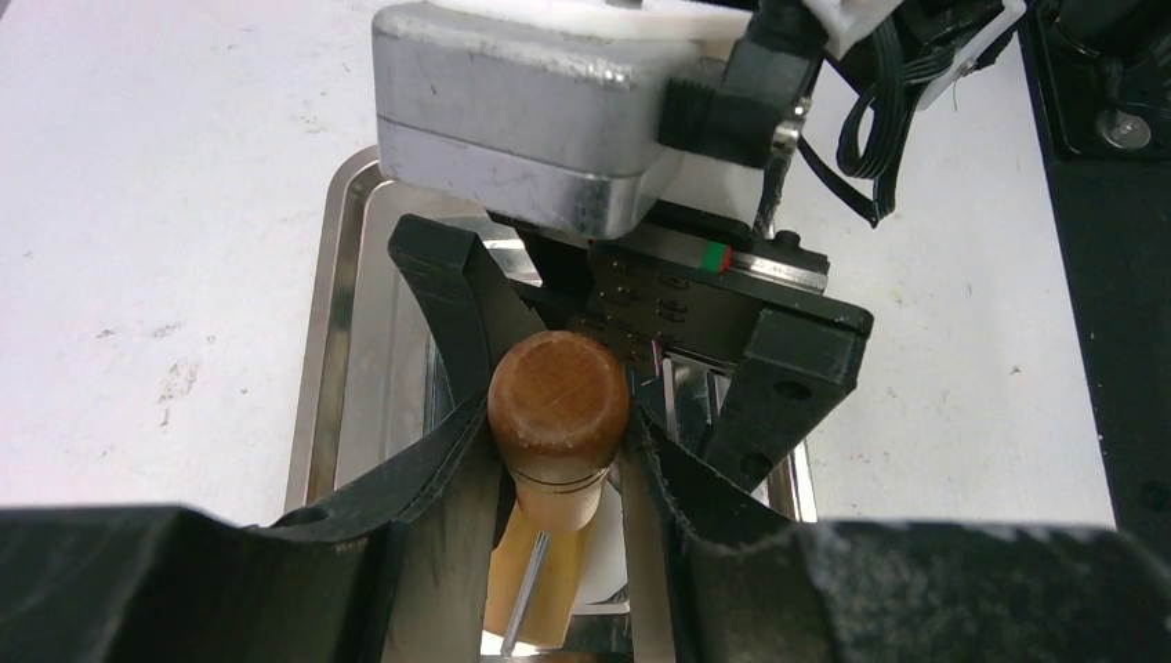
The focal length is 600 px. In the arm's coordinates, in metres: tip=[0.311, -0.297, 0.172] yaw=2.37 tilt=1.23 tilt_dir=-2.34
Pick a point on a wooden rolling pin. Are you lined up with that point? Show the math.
Wooden rolling pin: pixel (558, 397)
Going straight down, the gripper lands at: (561, 407)
Gap right in the picture: about 0.001 m
Gap up in the picture: about -0.006 m
Picture right, in the arm's axes = (cos(yaw), sin(yaw)) = (cos(2.37), sin(2.37)) = (-0.717, 0.697)
Picture up, in the arm's axes = (-sin(yaw), cos(yaw)) = (-0.697, -0.717)
Move = gap right * picture right + gap up * picture up = 0.001 * (-0.717, 0.697) + (-0.006) * (-0.697, -0.717) = (0.003, 0.005) m
Goal = tip + move = (0.311, -0.297) + (0.003, 0.005) = (0.314, -0.292) m
Length of the move = sqrt(0.003^2 + 0.005^2) = 0.006 m
Lined up (within 0.02 m)? 0.006 < 0.02, so yes
